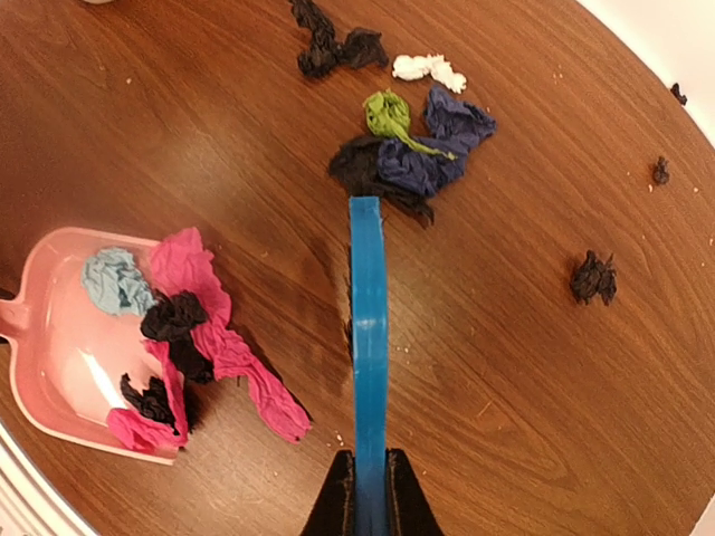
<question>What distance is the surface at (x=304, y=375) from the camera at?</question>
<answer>~0.232 m</answer>
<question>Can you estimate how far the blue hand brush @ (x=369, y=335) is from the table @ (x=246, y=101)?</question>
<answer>~0.239 m</answer>
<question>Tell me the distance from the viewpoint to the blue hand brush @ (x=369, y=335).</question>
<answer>~0.080 m</answer>
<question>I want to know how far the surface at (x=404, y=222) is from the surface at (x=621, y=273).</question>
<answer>~0.194 m</answer>
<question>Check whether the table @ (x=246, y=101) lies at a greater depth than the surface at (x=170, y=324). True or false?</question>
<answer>true</answer>
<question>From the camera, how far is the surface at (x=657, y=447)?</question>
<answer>~0.252 m</answer>
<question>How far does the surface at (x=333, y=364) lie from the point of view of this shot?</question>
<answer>~0.235 m</answer>
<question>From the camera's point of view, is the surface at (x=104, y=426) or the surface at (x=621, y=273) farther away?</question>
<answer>the surface at (x=621, y=273)</answer>
